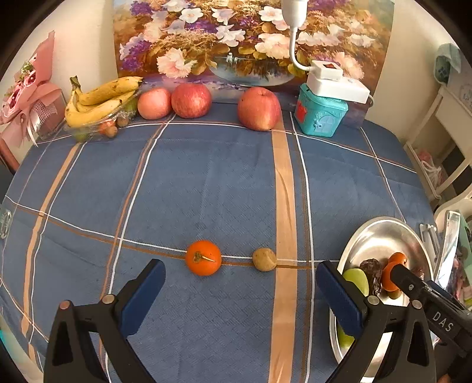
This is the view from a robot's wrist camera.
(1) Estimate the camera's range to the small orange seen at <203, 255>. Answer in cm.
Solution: 16.2 cm
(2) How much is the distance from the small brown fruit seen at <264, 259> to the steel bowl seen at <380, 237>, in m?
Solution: 0.180 m
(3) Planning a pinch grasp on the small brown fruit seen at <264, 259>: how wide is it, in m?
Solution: 0.024 m
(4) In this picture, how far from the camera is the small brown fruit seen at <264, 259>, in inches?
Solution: 6.8 in
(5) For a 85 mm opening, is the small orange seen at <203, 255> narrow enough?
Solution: Yes
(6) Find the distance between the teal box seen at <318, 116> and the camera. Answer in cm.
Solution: 25.7 cm
